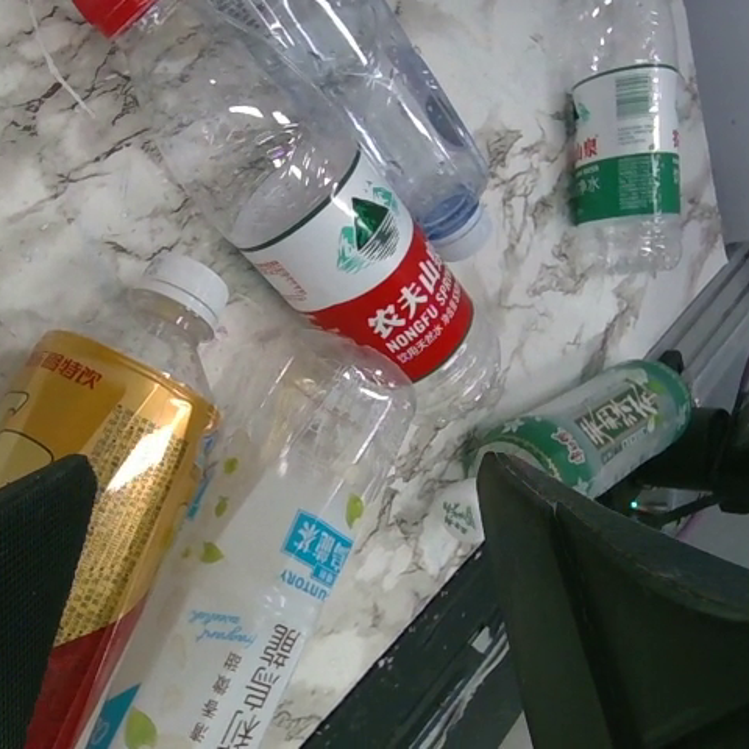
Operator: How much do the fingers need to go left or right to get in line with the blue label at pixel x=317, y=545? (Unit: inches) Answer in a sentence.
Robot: The sideways correction needed to align the end effector with the blue label at pixel x=317, y=545 is 0.3 inches right.
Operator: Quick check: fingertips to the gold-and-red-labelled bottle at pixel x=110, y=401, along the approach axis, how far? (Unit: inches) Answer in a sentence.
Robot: Along the tool axis, the gold-and-red-labelled bottle at pixel x=110, y=401 sits beyond the tool tip by 1.5 inches.
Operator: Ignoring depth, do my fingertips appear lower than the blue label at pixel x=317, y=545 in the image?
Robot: No.
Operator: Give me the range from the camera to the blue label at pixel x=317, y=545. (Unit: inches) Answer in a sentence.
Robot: The blue label at pixel x=317, y=545 appears at a camera distance of 9.5 inches.
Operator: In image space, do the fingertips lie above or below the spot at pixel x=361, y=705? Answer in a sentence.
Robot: In the image, the fingertips are above the spot at pixel x=361, y=705.
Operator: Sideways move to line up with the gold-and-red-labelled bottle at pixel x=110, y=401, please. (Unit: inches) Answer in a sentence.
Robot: Measured sideways from the fingers, the position of the gold-and-red-labelled bottle at pixel x=110, y=401 is 2.0 inches left.
